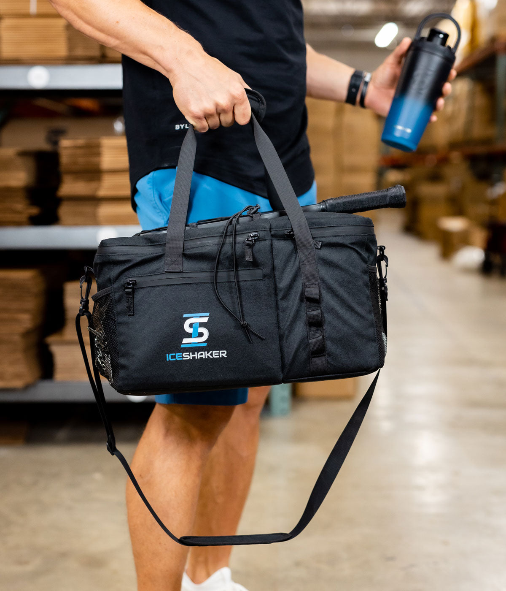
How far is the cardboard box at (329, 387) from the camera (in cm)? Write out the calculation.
Edge pixels: (294, 393), (357, 388)
Physical span ≈ 26.0 cm
Span in pixels = √((357 - 294)² + (393 - 388)²) = 63 px
Focal length ≈ 600 px
Distance from the camera = focal length × physical span / span in pixels = 600 × 26.0 / 63 = 247.6 cm
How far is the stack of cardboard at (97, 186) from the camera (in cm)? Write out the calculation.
Edge pixels: (101, 137), (101, 224)
Physical span ≈ 28.4 cm
Span in pixels = 224 - 137 = 87 px
Distance from the camera = focal length × physical span / span in pixels = 600 × 28.4 / 87 = 195.9 cm
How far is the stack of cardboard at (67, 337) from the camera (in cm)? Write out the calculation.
Edge pixels: (65, 282), (69, 380)
Physical span ≈ 32.8 cm
Span in pixels = √((69 - 65)² + (380 - 282)²) = 98 px
Distance from the camera = focal length × physical span / span in pixels = 600 × 32.8 / 98 = 200.8 cm
